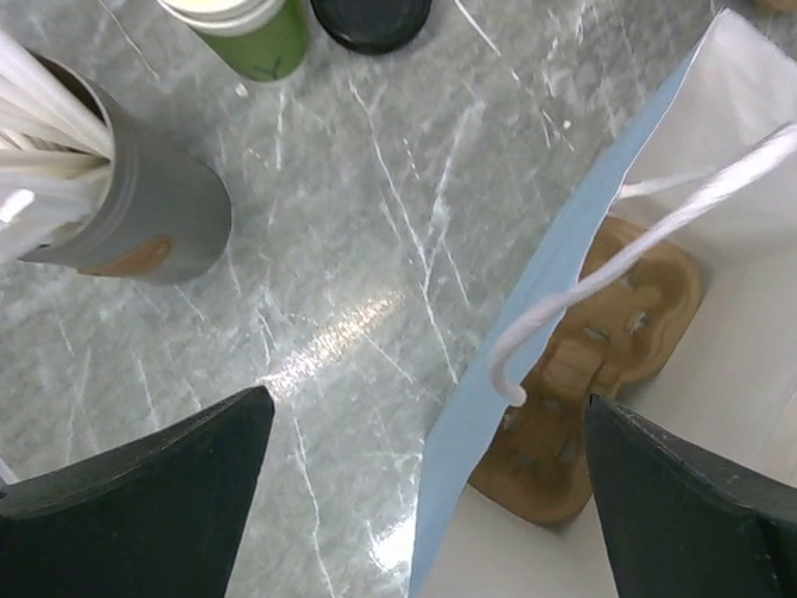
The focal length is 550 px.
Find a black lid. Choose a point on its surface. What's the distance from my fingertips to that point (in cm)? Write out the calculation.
Where the fingertips would meet: pixel (424, 405), depth ≈ 14.9 cm
Black lid: pixel (369, 27), depth ≈ 41.0 cm
Ahead = object depth - fingertip depth = 41.0 - 14.9 = 26.1 cm
Right of the fingertips ≈ -5.2 cm
Down from the fingertips ≈ -25.3 cm
Total distance = √(ahead² + right² + down²) = √(26.1² + (-5.2)² + (-25.3)²) = 36.7 cm
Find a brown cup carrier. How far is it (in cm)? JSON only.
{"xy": [618, 336], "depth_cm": 41.0}
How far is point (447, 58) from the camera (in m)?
0.432
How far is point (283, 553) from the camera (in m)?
0.430
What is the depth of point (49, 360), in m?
0.427
